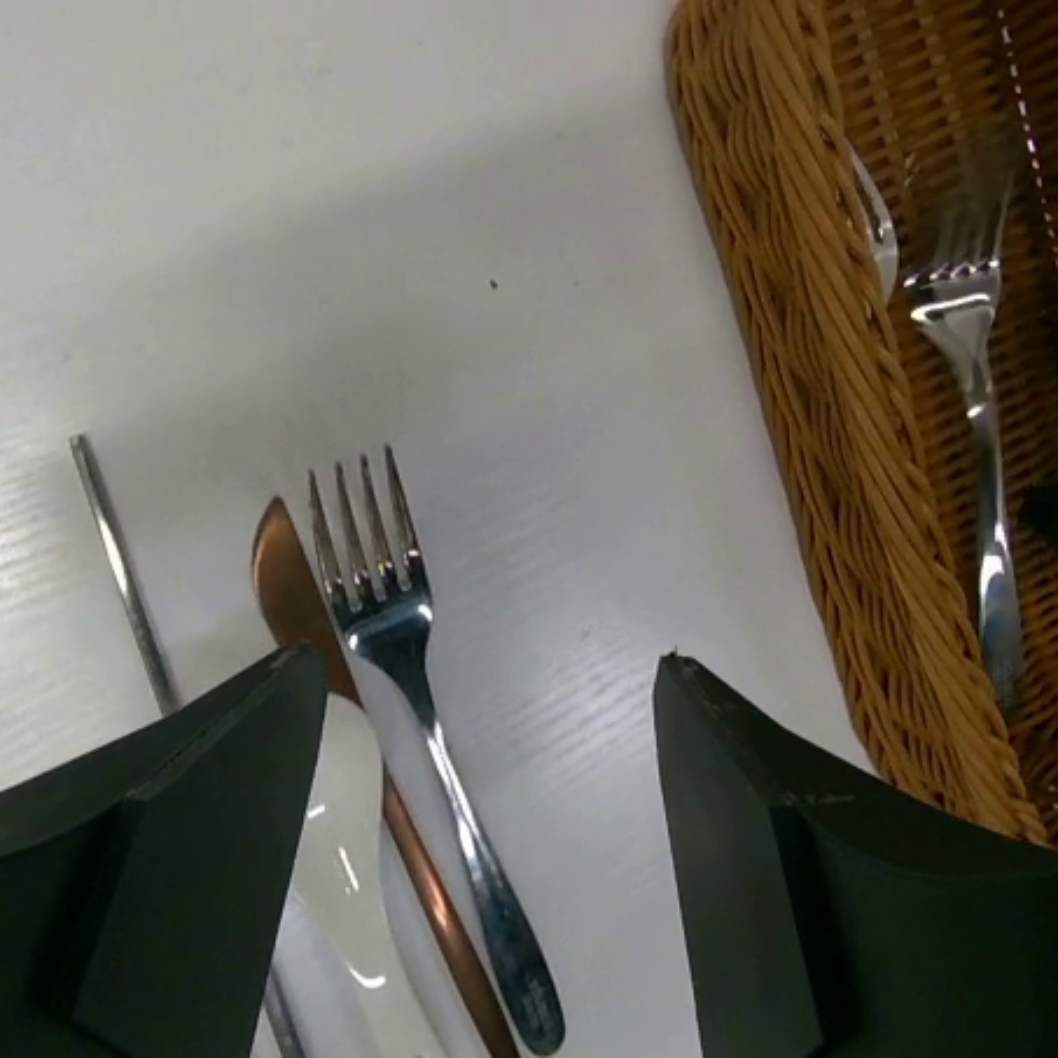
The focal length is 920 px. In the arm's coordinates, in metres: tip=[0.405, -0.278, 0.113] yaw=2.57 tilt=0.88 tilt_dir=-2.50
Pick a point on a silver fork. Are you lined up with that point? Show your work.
Silver fork: pixel (386, 617)
Where the gripper would land, going straight down: (355, 607)
Gap right in the picture: about 0.008 m
Gap up in the picture: about -0.003 m
Picture right, in the arm's axes = (cos(yaw), sin(yaw)) = (cos(2.57), sin(2.57)) = (-0.841, 0.541)
Picture up, in the arm's axes = (-sin(yaw), cos(yaw)) = (-0.541, -0.841)
Move = gap right * picture right + gap up * picture up = 0.008 * (-0.841, 0.541) + (-0.003) * (-0.541, -0.841) = (-0.005, 0.007) m
New position = tip + move = (0.405, -0.278) + (-0.005, 0.007) = (0.400, -0.271) m
Length of the move = sqrt((-0.005)^2 + 0.007^2) = 0.009 m
Lined up (within 0.02 m)? 0.009 < 0.02, so yes
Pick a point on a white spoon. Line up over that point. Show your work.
White spoon: pixel (339, 886)
Where the gripper would land, going straight down: (355, 607)
Gap right in the picture: about -0.006 m
Gap up in the picture: about -0.073 m
Picture right, in the arm's axes = (cos(yaw), sin(yaw)) = (cos(2.57), sin(2.57)) = (-0.841, 0.541)
Picture up, in the arm's axes = (-sin(yaw), cos(yaw)) = (-0.541, -0.841)
Move = gap right * picture right + gap up * picture up = -0.006 * (-0.841, 0.541) + (-0.073) * (-0.541, -0.841) = (0.045, 0.058) m
New position = tip + move = (0.405, -0.278) + (0.045, 0.058) = (0.450, -0.220) m
Length of the move = sqrt(0.045^2 + 0.058^2) = 0.073 m
Already lined up (within 0.02 m)? 0.073 >= 0.02, so no
